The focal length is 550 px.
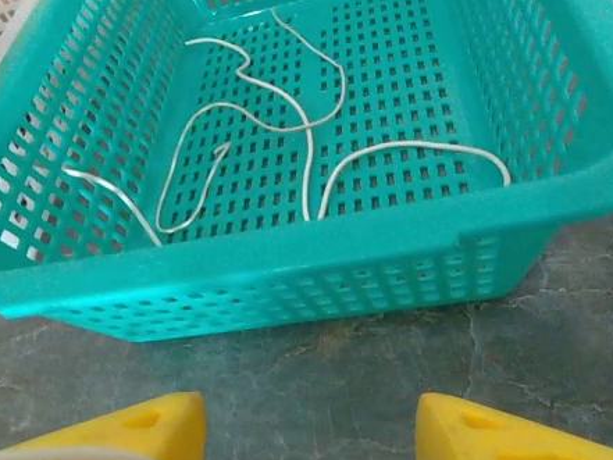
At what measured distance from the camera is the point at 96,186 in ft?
0.95

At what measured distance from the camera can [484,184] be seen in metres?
0.27

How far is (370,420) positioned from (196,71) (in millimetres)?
288

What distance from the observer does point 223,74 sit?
0.39 m

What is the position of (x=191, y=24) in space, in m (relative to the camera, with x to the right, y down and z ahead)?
(-0.091, -0.163, 0.425)

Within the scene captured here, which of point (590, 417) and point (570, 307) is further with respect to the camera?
point (570, 307)

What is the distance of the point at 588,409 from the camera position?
0.653ft

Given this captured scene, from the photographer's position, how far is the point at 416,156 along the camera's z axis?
291 mm

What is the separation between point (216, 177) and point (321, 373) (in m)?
0.14

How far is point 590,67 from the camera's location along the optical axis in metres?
0.16

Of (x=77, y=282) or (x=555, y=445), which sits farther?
(x=77, y=282)

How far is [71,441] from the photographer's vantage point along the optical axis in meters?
0.07

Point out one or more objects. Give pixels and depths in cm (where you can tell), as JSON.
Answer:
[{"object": "teal basket", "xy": [280, 270], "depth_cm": 14.5}, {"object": "white cable", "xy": [28, 459]}]

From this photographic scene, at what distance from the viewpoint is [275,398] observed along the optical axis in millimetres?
236

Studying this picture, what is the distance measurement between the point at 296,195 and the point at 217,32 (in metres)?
0.20

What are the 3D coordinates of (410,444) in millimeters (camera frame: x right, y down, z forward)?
(40, 82, 210)

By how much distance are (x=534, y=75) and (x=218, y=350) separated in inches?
7.20

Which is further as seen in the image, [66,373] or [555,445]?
[66,373]
